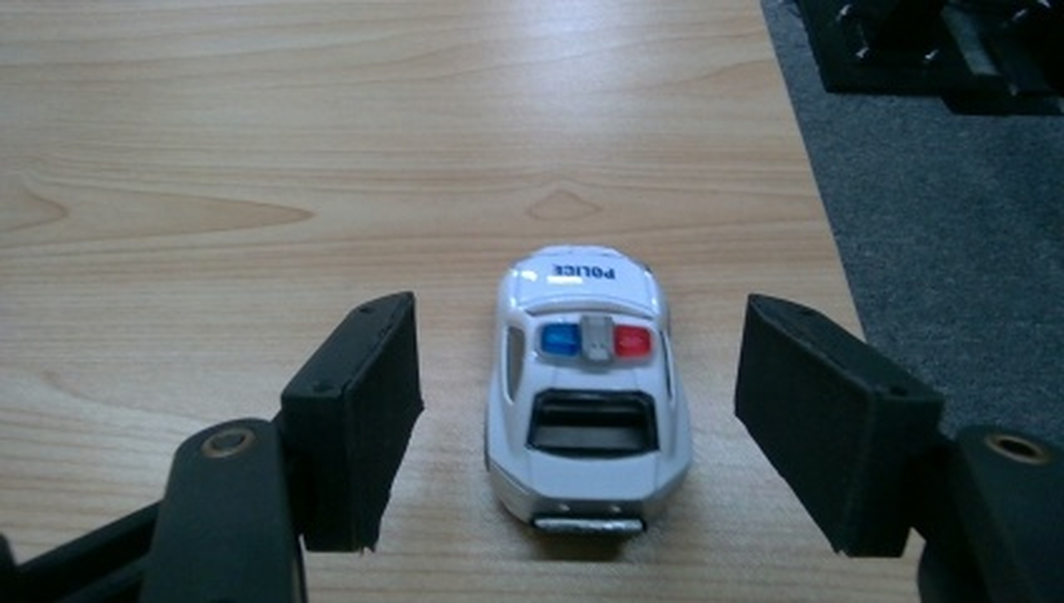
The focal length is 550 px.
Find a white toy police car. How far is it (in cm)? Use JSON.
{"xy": [588, 420], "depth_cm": 10.1}
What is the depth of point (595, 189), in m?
0.165
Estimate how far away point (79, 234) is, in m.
0.155
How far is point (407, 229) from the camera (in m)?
0.157
